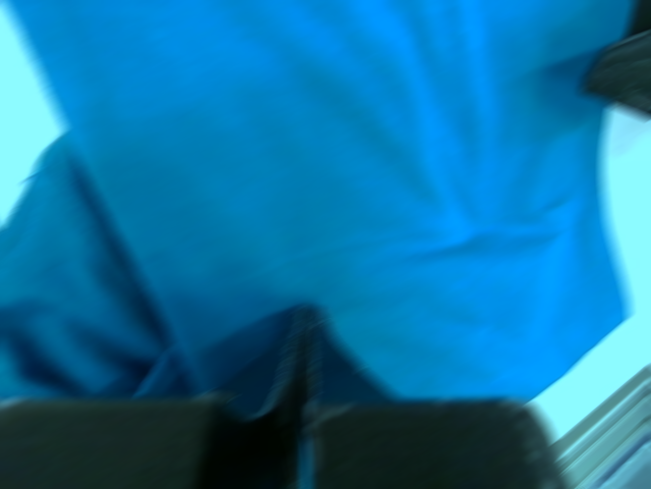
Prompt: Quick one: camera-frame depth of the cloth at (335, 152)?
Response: 0.137 meters

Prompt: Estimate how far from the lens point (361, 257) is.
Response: 0.152 meters

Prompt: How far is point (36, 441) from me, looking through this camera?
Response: 0.031 meters

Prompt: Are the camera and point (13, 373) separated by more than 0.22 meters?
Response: No

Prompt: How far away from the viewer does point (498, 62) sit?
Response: 0.157 meters

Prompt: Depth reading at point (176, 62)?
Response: 0.108 meters

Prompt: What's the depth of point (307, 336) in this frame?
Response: 0.114 meters

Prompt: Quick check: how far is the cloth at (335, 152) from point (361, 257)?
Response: 0.041 meters

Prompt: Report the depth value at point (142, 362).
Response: 0.125 meters

